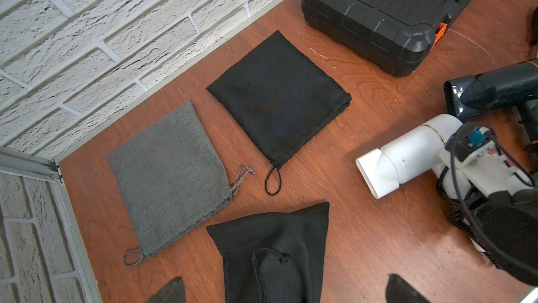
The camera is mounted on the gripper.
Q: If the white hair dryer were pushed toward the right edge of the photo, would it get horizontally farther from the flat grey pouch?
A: Yes
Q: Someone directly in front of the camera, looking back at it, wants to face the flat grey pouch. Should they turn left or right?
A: Right
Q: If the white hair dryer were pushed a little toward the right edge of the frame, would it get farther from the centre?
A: Yes
